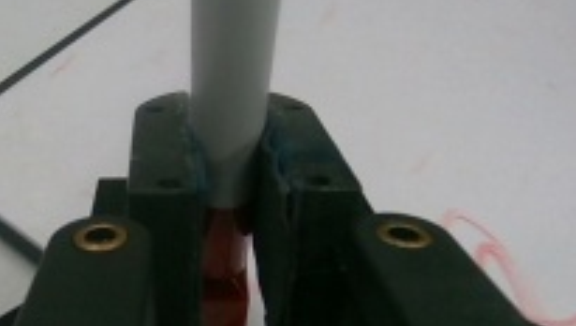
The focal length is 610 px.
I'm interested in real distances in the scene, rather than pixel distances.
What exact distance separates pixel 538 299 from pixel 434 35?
9.3 cm

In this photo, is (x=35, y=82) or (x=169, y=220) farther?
(x=35, y=82)

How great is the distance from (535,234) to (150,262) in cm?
11.2

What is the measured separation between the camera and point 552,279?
0.477 ft

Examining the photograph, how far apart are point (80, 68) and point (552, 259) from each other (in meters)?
0.13

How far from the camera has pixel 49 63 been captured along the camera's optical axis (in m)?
0.18

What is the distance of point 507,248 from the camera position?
150 millimetres

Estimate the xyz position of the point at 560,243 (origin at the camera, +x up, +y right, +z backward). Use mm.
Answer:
(-19, 62, -153)

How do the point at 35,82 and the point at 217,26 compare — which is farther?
the point at 35,82

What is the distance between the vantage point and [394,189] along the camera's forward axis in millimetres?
158

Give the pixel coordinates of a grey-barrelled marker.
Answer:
(234, 4)

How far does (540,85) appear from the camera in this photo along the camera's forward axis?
19.1 cm

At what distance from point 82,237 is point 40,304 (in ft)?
0.04

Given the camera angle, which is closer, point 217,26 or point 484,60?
point 217,26

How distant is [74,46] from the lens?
0.18 metres

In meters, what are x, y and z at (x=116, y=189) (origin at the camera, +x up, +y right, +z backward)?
(-0.004, -0.026, -0.090)

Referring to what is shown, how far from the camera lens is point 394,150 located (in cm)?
16.7

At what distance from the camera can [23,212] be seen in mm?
140
